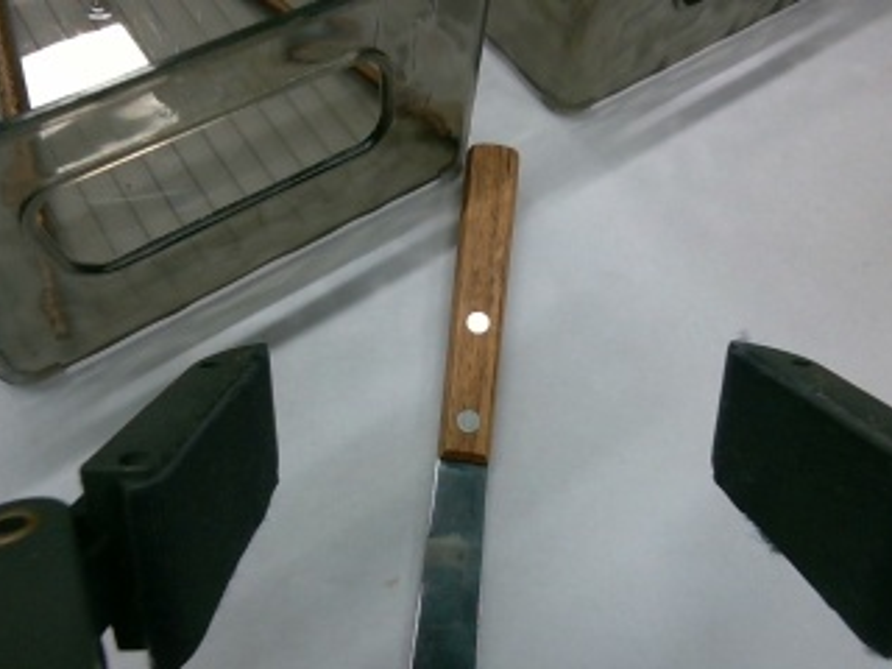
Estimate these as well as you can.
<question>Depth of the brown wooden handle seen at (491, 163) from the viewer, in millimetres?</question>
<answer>184</answer>
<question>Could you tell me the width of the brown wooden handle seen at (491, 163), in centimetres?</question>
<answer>1.4</answer>
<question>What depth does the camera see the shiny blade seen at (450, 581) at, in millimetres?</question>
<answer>143</answer>
